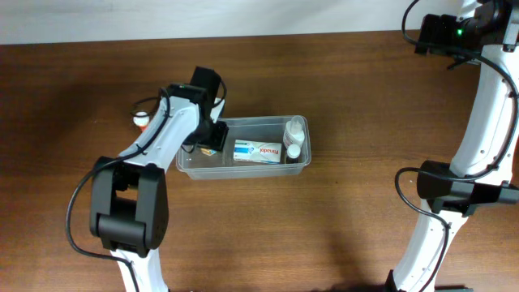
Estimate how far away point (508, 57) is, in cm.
45.5
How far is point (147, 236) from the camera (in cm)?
49.9
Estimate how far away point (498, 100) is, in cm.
47.0
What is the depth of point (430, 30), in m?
0.644
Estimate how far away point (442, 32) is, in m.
0.623
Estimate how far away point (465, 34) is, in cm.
56.4
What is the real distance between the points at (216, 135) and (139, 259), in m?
0.350
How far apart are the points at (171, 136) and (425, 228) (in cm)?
43.6
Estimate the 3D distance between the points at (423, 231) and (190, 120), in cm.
43.0
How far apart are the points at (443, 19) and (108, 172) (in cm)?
58.0
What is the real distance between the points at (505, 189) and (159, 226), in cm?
47.1
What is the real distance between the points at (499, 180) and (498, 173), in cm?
1.0
